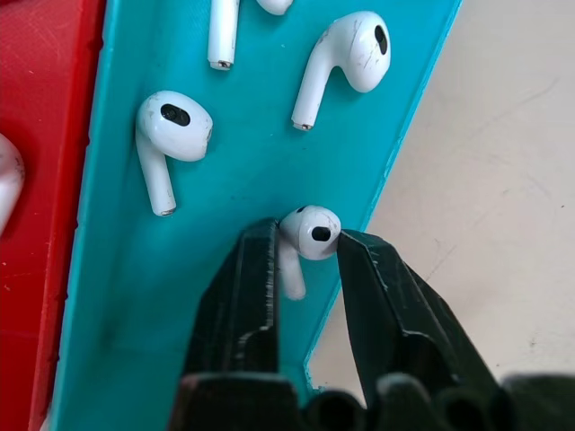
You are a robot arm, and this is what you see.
What's the depth to pixel (82, 47) (centimeters)? Format: JSON
=> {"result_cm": 6.3}
quick q: pixel (115, 95) farther from cam than pixel (243, 136)? Format: JSON
=> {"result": false}
Compared with pixel (526, 185), is pixel (92, 245) farther from the camera? Format: JSON
=> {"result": false}
closer one? pixel (477, 309) / pixel (245, 99)
Format: JSON
=> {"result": "pixel (245, 99)"}
need distance pixel (477, 309) to pixel (243, 136)
Answer in centimeters. Format: JSON
=> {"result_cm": 11.4}
Based on this photo, what's the distance between pixel (92, 245) and pixel (526, 185) (centimeters)? Format: JSON
=> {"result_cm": 13.7}
Distance from pixel (115, 95) to pixel (245, 99) (centimeters)? Format: JSON
=> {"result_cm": 3.6}
